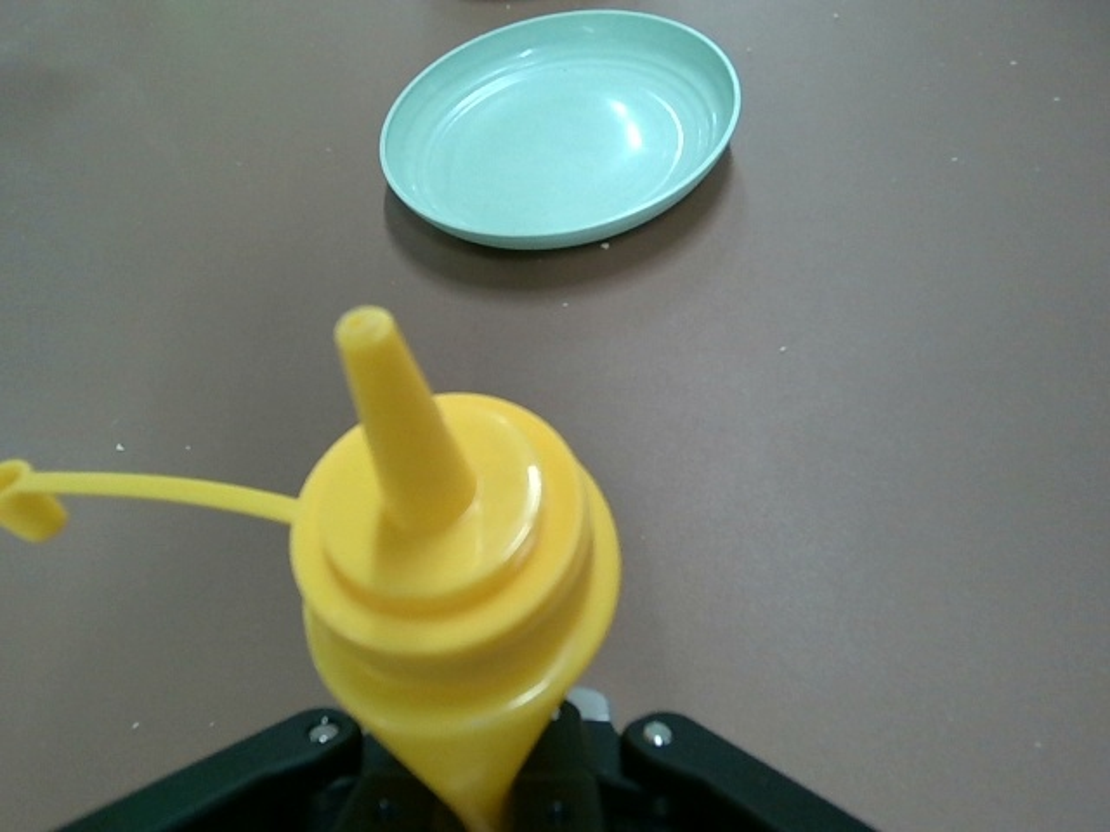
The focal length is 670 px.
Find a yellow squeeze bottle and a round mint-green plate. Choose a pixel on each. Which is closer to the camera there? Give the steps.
Yellow squeeze bottle: at (453, 538), depth ≈ 8.8 cm
Round mint-green plate: at (552, 134), depth ≈ 38.7 cm
Comparison: 8.8 < 38.7
Closer: yellow squeeze bottle
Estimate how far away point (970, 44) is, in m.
0.38
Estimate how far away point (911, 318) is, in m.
0.29
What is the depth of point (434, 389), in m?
0.31
